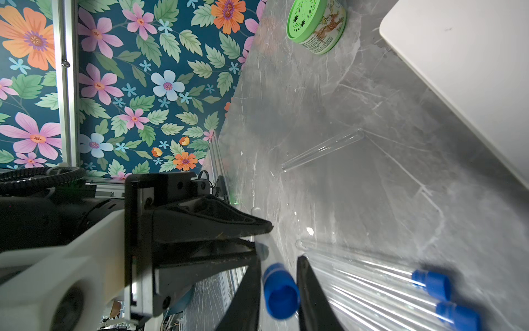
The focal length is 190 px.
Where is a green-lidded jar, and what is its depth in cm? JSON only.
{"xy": [316, 17], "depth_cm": 22.2}
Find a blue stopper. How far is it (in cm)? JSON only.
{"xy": [436, 282], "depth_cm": 12.9}
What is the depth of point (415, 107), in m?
0.166
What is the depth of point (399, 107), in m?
0.177
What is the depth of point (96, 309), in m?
0.090
